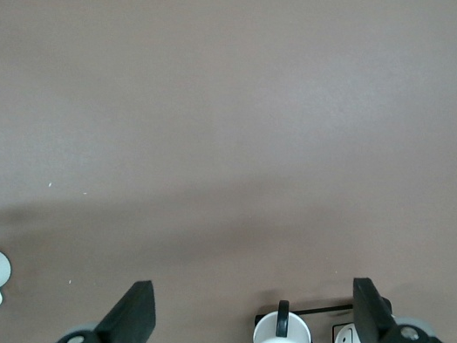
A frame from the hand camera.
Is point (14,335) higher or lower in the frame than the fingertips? Lower
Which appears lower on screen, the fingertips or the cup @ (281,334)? The cup @ (281,334)
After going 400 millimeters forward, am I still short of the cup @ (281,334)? No
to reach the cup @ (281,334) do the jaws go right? Yes
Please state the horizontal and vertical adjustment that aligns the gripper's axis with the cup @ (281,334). Right by 20 millimeters, down by 230 millimeters
